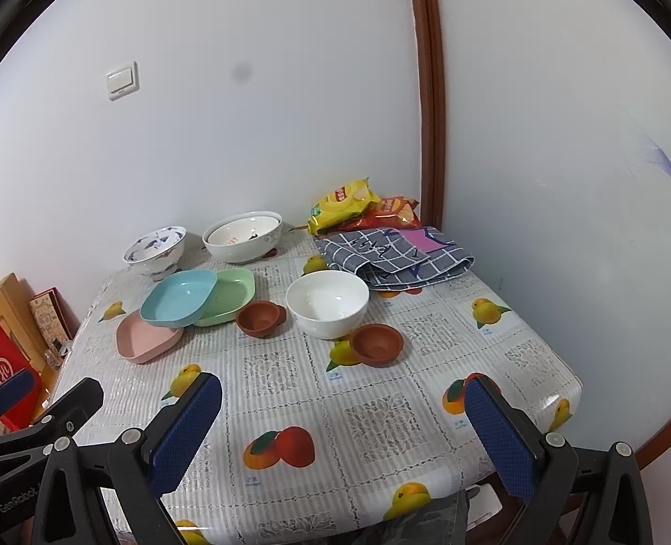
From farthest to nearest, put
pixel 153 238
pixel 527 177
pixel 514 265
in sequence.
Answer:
pixel 153 238 → pixel 514 265 → pixel 527 177

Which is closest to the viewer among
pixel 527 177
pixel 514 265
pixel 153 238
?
pixel 527 177

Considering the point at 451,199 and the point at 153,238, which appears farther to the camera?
the point at 451,199

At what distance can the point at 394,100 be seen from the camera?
686 mm

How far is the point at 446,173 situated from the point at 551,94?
0.430 m

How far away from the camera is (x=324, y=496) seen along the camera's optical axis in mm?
227

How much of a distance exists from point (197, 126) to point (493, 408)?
777mm

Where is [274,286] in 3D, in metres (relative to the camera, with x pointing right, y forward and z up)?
(-0.117, 0.547, -0.027)

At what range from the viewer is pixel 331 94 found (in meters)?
0.646

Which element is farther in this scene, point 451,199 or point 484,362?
point 451,199

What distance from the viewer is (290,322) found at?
18.20 inches

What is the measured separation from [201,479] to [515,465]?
0.324 m

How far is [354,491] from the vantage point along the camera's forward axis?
0.755 feet

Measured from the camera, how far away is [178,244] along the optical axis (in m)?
0.598

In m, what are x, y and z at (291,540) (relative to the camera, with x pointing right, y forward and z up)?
(-0.048, 0.193, -0.267)

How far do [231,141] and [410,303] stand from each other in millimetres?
577

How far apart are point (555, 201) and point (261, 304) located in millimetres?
568

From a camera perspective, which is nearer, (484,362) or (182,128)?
(484,362)

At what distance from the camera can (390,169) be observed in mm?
788

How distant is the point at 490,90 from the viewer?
48.4cm

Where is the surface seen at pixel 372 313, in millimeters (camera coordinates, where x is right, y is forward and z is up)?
(60, 466, -66)

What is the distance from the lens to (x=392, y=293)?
1.655 feet

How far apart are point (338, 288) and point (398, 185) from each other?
0.495 metres
